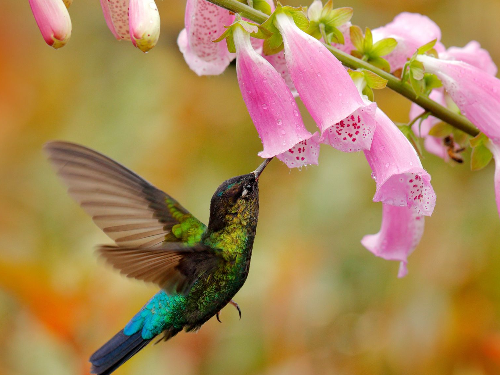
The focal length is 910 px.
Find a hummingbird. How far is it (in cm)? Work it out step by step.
Pixel: (162, 246)
Edge pixels: (63, 141), (219, 319)
Size in pixels = sqrt((219 - 63)^2 + (319 - 141)^2) = 237 px
Real size: about 8.6 cm
Distance = focal length * real size / size in pixels = 910 * 8.6 / 237 = 33.0 cm
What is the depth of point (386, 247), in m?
0.354
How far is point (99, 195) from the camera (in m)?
0.313
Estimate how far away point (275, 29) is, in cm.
30.9
